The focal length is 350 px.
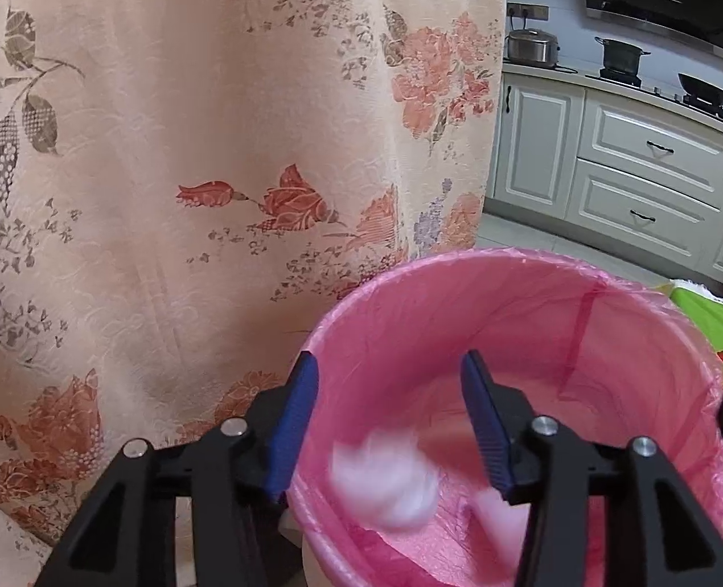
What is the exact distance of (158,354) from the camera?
0.631ft

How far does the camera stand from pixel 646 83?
3.640 ft

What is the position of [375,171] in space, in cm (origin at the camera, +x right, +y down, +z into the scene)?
(0.8, -8.0, 22.1)

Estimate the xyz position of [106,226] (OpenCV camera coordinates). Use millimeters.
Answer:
(-130, -31, 142)

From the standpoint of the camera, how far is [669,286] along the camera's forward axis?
297 millimetres

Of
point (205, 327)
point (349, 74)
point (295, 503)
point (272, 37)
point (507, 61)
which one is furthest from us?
point (507, 61)

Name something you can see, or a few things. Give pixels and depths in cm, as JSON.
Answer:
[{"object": "pink-lined round trash bin", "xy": [506, 269], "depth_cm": 22.8}]

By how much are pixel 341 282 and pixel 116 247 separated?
151 millimetres

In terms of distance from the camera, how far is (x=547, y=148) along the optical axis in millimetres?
1306

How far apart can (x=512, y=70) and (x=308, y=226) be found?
1526 millimetres

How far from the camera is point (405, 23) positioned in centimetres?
22.4

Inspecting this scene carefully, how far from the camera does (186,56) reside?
0.130m

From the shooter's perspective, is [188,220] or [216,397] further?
[216,397]

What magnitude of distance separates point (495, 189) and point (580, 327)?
156.5cm

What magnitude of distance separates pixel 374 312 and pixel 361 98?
0.128 metres

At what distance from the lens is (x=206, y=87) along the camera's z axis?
0.478 feet

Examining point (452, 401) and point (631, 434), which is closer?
point (631, 434)

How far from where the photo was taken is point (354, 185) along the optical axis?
212mm
